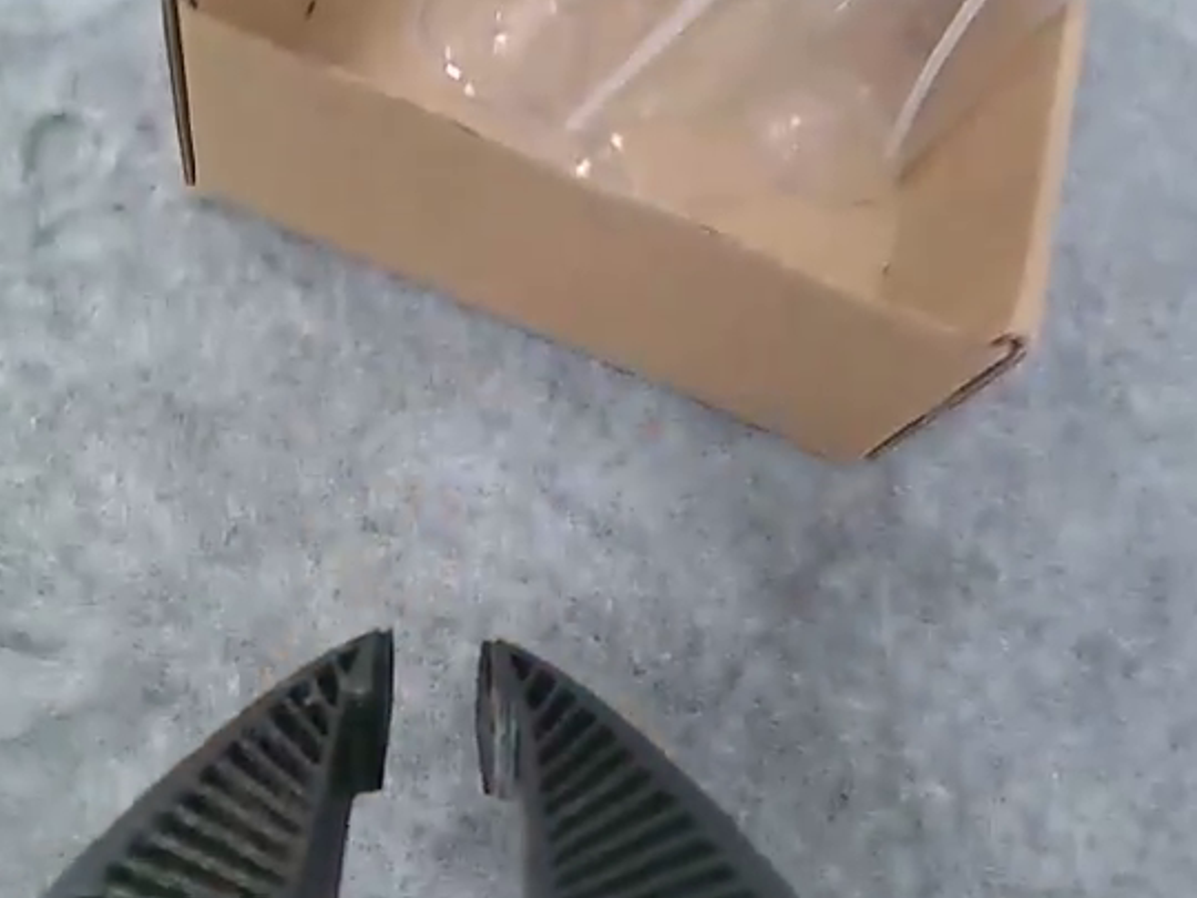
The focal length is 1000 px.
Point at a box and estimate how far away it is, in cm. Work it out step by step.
Pixel: (533, 240)
Edge pixels: (228, 201), (1050, 231)
Size in the image = √((1050 - 228)² + (231 - 201)²) = 823 px
True size ≈ 15.9 cm
Depth = focal length · true size / size in the image = 1000 · 15.9 / 823 = 19.3 cm
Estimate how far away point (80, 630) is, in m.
0.180
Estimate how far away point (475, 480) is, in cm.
20.0
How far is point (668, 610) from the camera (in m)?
0.195
